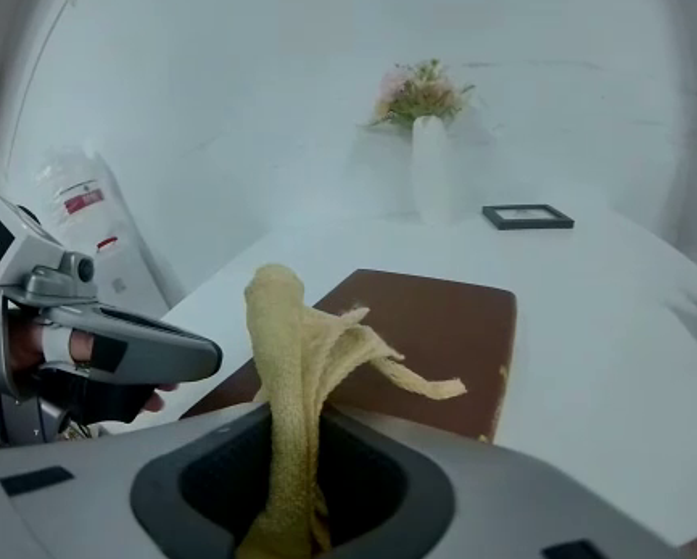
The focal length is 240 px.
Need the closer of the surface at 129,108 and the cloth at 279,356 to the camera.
the cloth at 279,356
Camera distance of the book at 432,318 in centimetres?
18.7 cm
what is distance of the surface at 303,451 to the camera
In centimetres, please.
8.2 cm
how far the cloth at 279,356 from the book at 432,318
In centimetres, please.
13.0 cm
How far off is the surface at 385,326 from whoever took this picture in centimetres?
18.7 cm
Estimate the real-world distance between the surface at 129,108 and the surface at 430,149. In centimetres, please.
99.7 cm
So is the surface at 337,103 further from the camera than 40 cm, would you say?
yes
